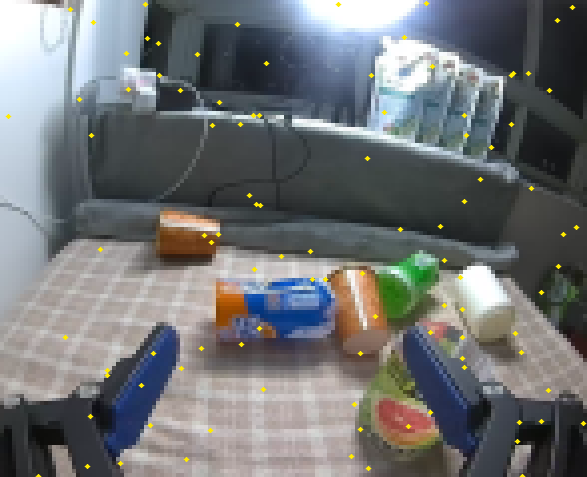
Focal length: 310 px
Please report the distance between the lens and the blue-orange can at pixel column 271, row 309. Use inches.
11.1 inches
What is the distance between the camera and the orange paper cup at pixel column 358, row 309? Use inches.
11.7 inches
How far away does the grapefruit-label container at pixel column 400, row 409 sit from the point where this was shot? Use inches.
7.1 inches
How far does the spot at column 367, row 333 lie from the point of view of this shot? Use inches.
11.2 inches
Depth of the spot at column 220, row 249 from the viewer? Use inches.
17.9 inches
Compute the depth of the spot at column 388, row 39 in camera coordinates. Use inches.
20.0 inches
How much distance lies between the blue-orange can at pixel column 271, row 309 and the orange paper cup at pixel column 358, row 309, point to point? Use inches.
3.5 inches
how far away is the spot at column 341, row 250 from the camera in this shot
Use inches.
18.9 inches
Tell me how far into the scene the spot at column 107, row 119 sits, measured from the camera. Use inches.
15.8 inches
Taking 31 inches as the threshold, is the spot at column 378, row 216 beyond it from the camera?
No
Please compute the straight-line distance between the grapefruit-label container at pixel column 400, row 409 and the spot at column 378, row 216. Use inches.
14.7 inches
